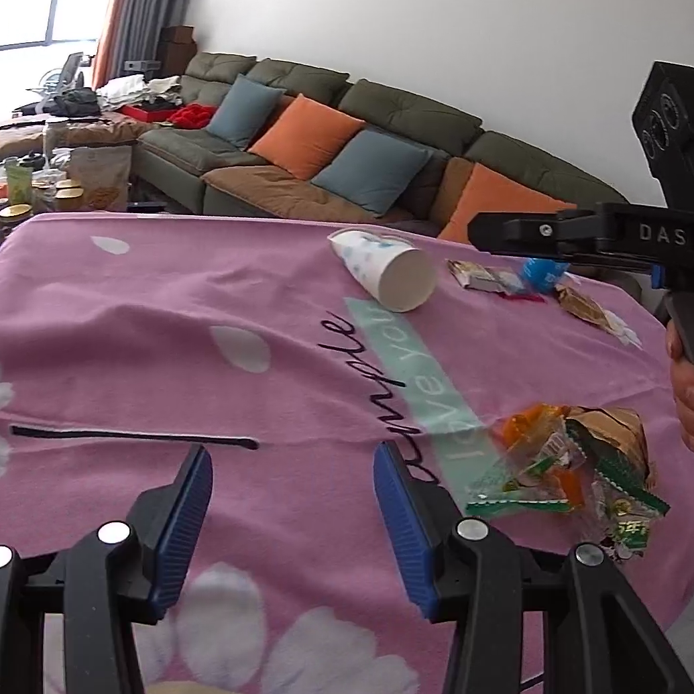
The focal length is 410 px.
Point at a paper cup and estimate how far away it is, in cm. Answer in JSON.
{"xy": [389, 267], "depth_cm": 29.1}
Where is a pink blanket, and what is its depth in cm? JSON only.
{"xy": [292, 666], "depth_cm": 10.8}
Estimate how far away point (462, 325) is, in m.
0.31
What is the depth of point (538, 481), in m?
0.19
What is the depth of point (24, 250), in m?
0.24
